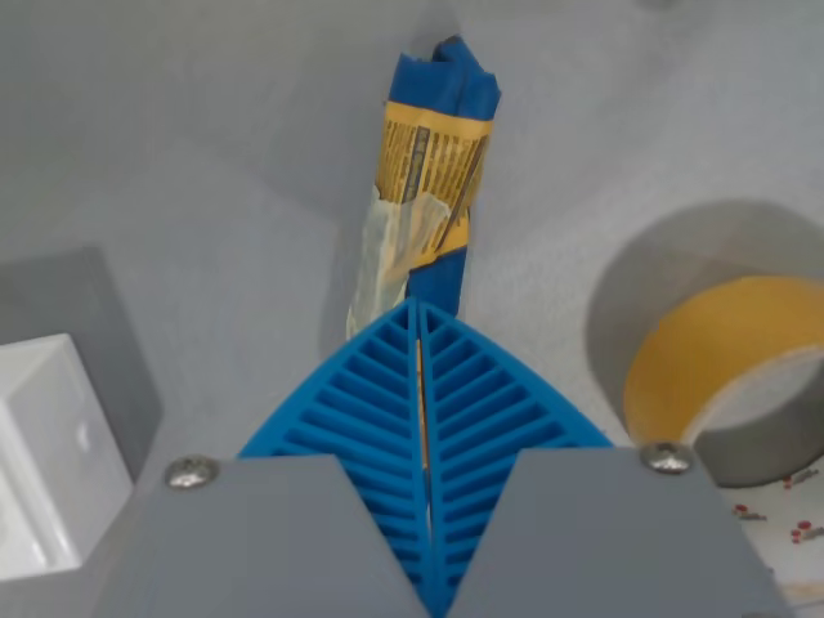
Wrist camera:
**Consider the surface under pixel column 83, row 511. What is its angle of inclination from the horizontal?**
89 deg

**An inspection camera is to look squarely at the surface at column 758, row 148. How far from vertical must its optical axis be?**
0 deg

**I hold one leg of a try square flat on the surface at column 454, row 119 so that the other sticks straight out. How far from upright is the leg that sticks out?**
6 deg

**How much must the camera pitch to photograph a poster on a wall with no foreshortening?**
67 deg

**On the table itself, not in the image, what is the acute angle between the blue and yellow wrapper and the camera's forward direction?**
5 deg

